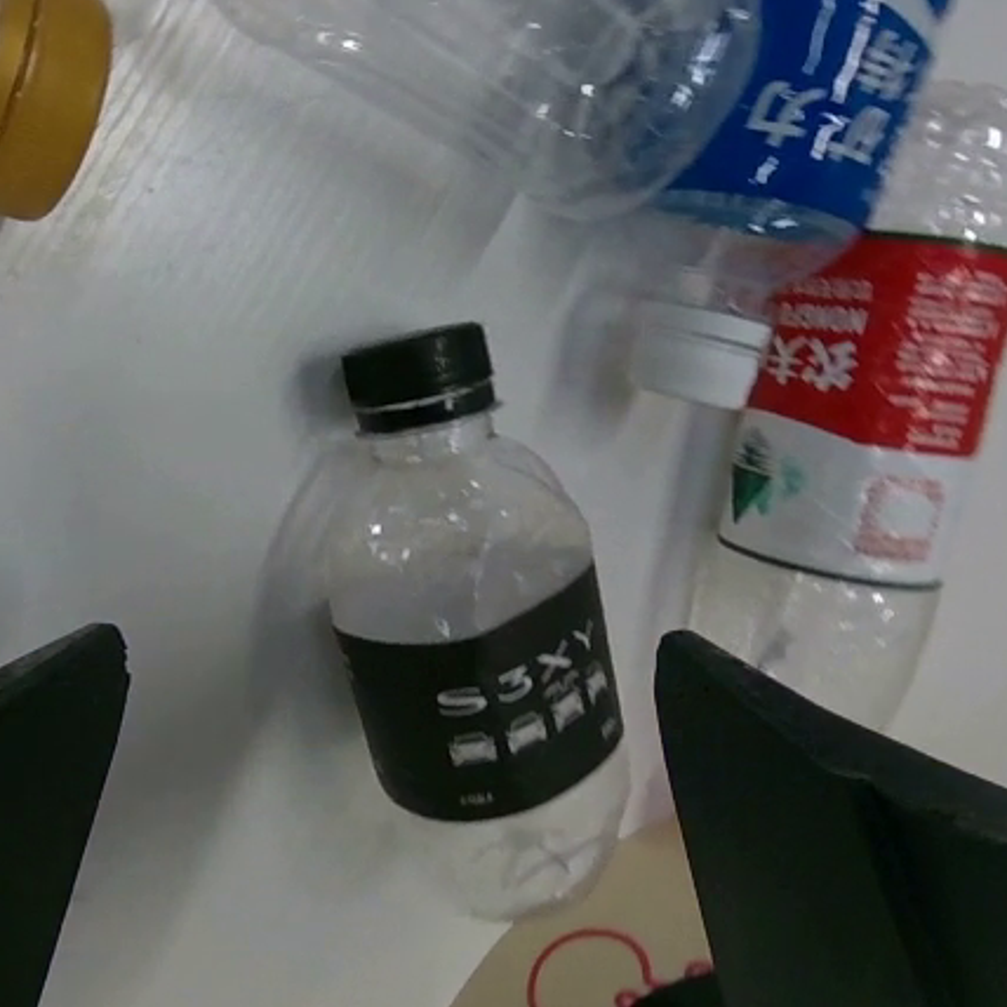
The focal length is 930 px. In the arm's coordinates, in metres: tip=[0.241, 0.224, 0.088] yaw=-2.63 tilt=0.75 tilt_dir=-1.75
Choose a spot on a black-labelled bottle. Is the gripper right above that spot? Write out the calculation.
Black-labelled bottle: at (483, 681)
Going straight down, the gripper lands at: (225, 523)
Error right in the picture ≈ 0.033 m
Error up in the picture ≈ -0.024 m
Picture right, in the arm's axes = (cos(yaw), sin(yaw)) = (cos(-2.63), sin(-2.63)) = (-0.872, -0.490)
Picture up, in the arm's axes = (-sin(yaw), cos(yaw)) = (0.490, -0.872)
Move = error right × picture right + error up × picture up = 0.033 × (-0.872, -0.490) + (-0.024) × (0.490, -0.872) = (-0.041, 0.005) m
Target = tip + move = (0.241, 0.224) + (-0.041, 0.005) = (0.200, 0.229) m
Length of the move = √((-0.041)² + 0.005²) = 0.041 m
Lined up (within 0.02 m)? 0.041 ≥ 0.02, so no
